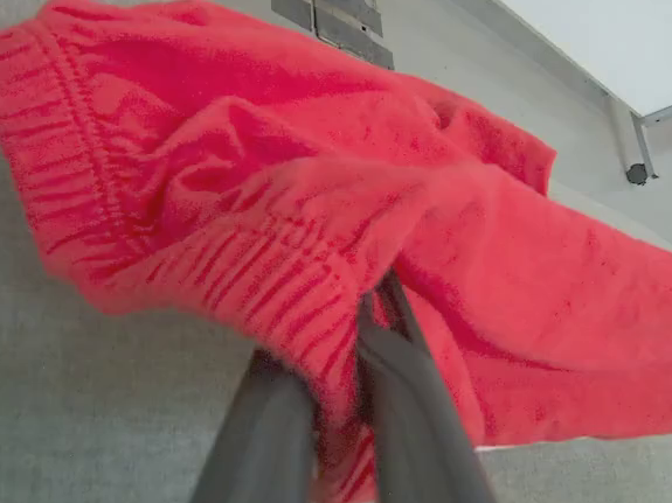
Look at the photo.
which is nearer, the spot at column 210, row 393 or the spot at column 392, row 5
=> spot at column 210, row 393
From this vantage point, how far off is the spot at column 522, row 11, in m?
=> 1.029
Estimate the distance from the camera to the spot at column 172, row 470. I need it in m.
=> 0.138
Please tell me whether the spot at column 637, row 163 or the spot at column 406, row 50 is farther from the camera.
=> spot at column 637, row 163
